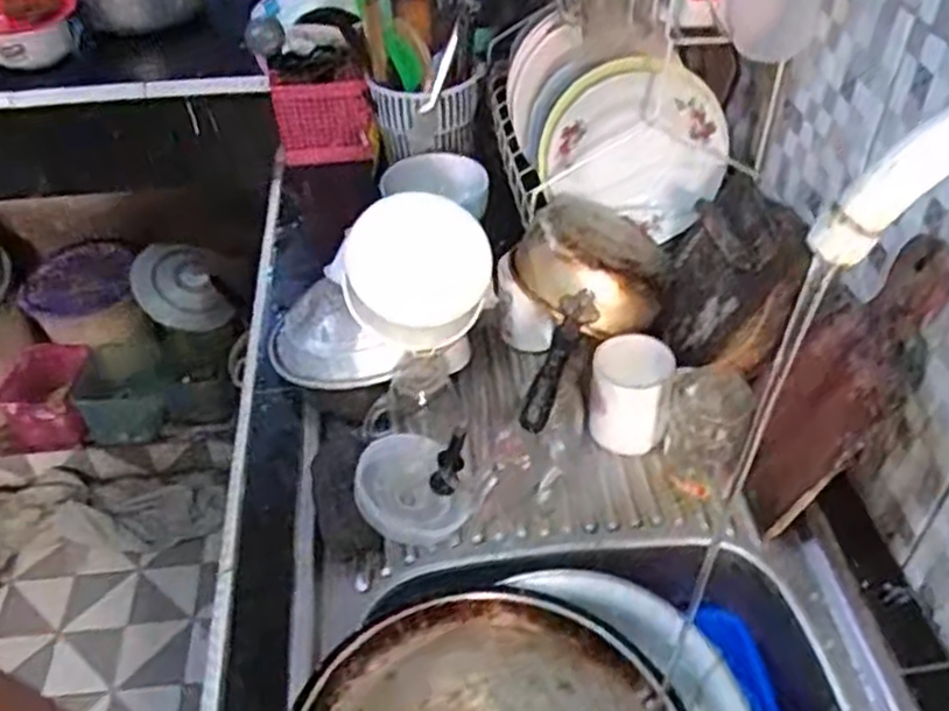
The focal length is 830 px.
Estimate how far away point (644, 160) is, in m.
0.971
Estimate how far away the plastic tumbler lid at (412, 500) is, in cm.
81.2
